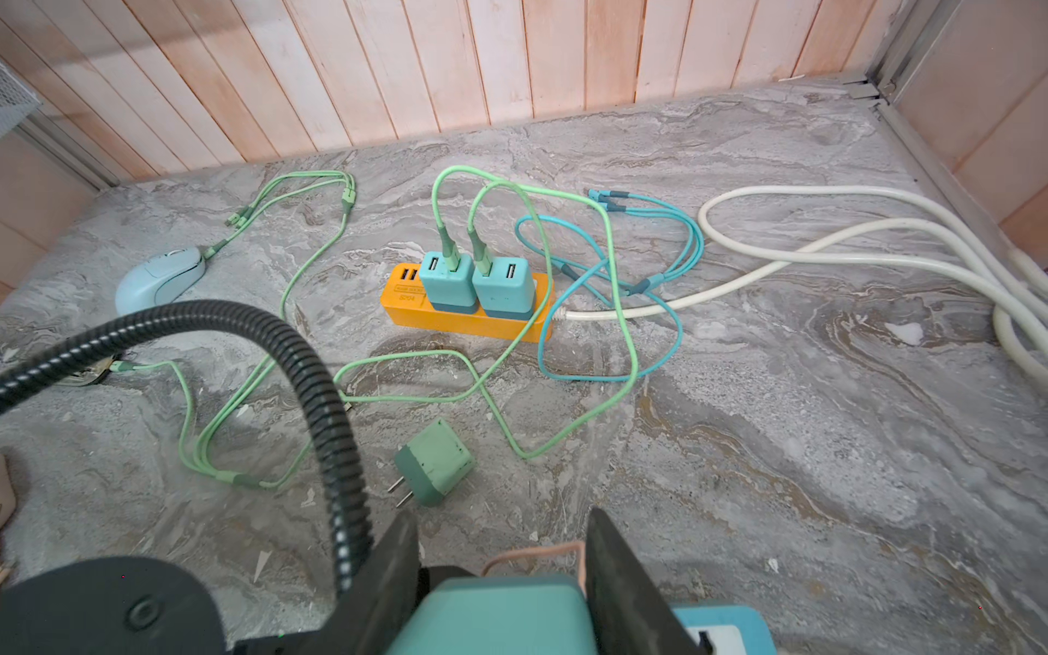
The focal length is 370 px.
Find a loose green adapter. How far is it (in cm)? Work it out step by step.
Location: (436, 461)
Opposite edges: (406, 445), (447, 494)
Apparent span = sqrt((447 - 406)^2 + (494 - 445)^2) = 64 px
Physical span ≈ 4.4 cm
Distance from the camera = focal length * physical span / apparent span = 370 * 4.4 / 64 = 25.4 cm
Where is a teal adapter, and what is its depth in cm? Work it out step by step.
Location: (493, 619)
Opposite edges: (413, 614), (589, 614)
Apparent span = 589 - 413 = 176 px
Physical span ≈ 3.6 cm
Distance from the camera = focal length * physical span / apparent span = 370 * 3.6 / 176 = 7.6 cm
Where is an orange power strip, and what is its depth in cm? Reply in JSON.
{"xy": [465, 323], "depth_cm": 32.7}
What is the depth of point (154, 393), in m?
0.380
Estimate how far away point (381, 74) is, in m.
0.496
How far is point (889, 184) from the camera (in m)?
0.340
